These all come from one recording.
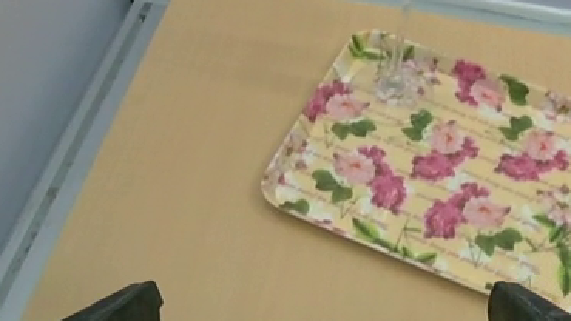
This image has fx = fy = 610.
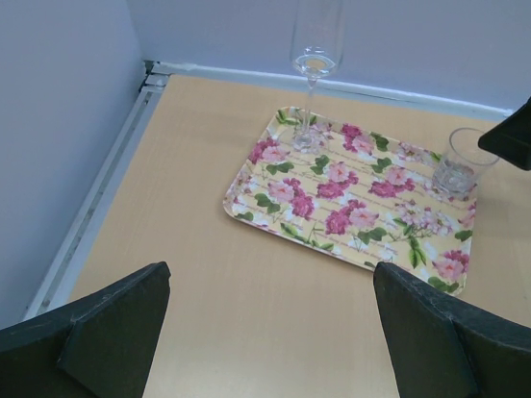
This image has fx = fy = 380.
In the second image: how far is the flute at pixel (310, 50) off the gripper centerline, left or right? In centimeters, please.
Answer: 3.3 centimeters to the right.
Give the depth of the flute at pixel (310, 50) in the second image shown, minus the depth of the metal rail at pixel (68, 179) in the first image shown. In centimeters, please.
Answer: -7.6 centimeters.
